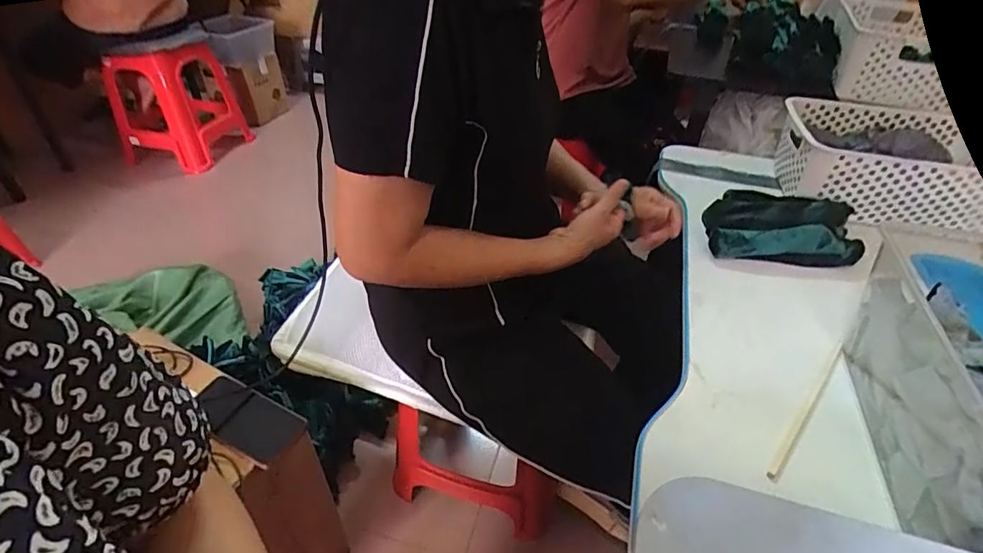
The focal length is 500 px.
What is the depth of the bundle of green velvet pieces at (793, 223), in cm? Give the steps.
Edges: (705, 227), (863, 243)
Physical size ~ 21.5 cm
Size in the image = sqrt((863 - 705)**2 + (243 - 227)**2) = 159 px
Distance = focal length * physical size / size in the image = 500 * 21.5 / 159 = 67.6 cm
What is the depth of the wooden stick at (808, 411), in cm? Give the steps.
Edges: (841, 341), (769, 480)
Physical size ~ 15.2 cm
Size in the image = sqrt((841 - 769)**2 + (480 - 341)**2) = 157 px
Distance = focal length * physical size / size in the image = 500 * 15.2 / 157 = 48.4 cm
